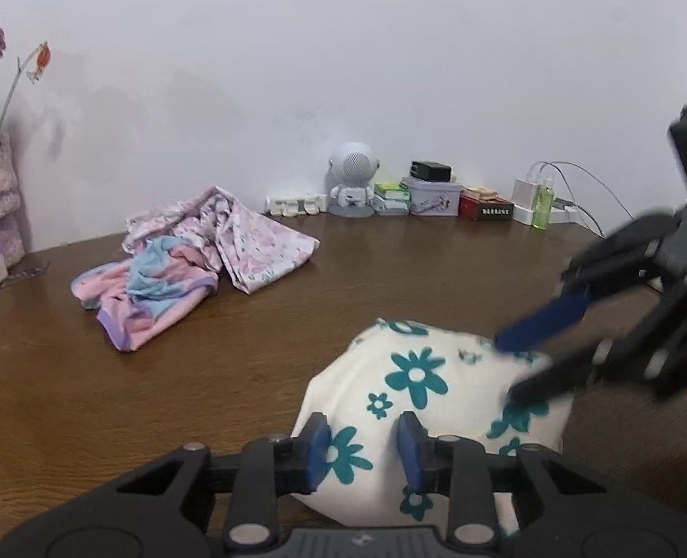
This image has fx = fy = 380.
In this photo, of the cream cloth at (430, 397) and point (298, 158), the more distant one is point (298, 158).
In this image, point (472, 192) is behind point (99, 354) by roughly 45.1 cm.
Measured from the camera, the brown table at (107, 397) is 24.3 cm away.
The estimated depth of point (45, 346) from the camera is 29.6 cm.
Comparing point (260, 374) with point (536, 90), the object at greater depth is point (536, 90).
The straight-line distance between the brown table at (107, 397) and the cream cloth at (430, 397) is 23.9 cm.
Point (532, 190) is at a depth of 70.2 cm.
